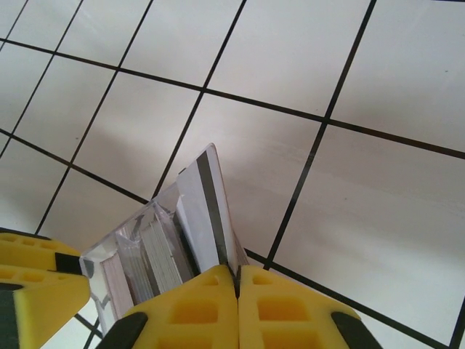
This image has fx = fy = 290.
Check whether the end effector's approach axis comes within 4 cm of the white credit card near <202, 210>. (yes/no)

yes

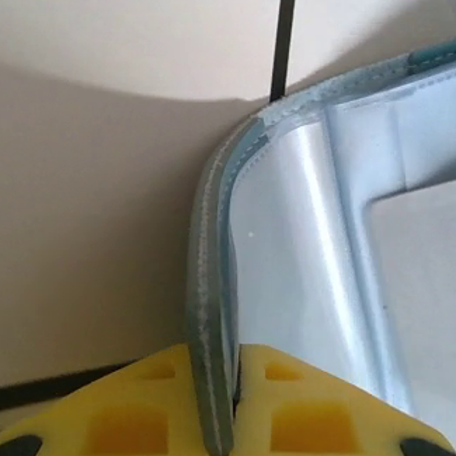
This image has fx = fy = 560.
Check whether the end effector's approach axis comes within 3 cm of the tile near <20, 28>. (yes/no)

no

